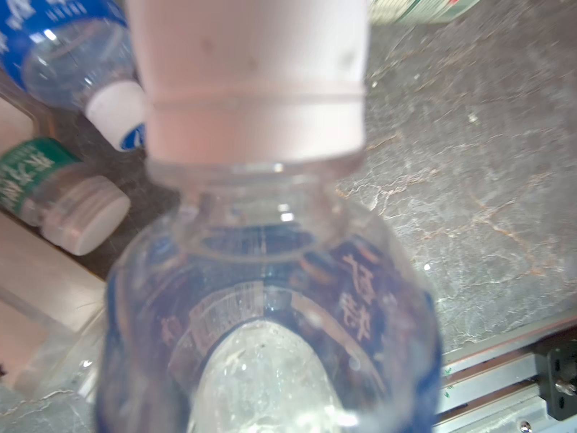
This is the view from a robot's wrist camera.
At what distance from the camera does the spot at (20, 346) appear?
Around 9.8 centimetres
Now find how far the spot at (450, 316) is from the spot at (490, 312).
Around 4.2 centimetres
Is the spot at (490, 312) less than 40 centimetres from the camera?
Yep
